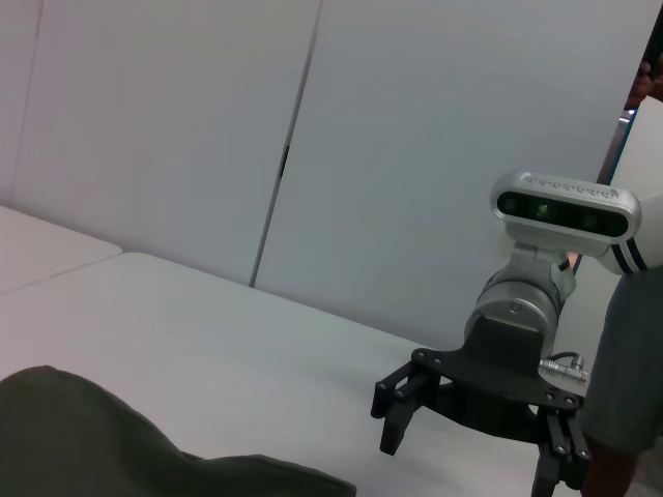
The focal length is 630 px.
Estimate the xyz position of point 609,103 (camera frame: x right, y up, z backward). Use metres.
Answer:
(0.335, 0.175, -0.749)

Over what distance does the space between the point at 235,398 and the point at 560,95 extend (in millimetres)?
519

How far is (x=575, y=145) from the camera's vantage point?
76.8 cm

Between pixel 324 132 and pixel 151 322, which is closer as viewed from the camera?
pixel 151 322

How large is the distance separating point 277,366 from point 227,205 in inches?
11.43

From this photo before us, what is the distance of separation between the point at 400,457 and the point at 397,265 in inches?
13.26

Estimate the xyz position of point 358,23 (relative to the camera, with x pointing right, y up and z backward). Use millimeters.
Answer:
(42, 280, -777)

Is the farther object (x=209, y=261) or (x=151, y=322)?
(x=209, y=261)

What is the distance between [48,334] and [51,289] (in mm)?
115

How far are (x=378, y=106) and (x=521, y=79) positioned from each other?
0.172 metres

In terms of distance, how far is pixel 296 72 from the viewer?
0.802m

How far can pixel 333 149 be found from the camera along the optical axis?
2.668 ft

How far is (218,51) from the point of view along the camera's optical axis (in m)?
0.813

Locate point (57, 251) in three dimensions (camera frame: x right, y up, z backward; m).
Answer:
(-0.333, 0.001, -0.794)

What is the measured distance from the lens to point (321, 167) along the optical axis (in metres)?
0.820

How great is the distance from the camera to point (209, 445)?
47.2 cm

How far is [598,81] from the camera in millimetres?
746

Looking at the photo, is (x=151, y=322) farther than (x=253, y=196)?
No

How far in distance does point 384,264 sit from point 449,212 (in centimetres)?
10.7

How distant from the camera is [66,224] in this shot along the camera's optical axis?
0.898 m

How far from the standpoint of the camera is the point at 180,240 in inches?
34.38
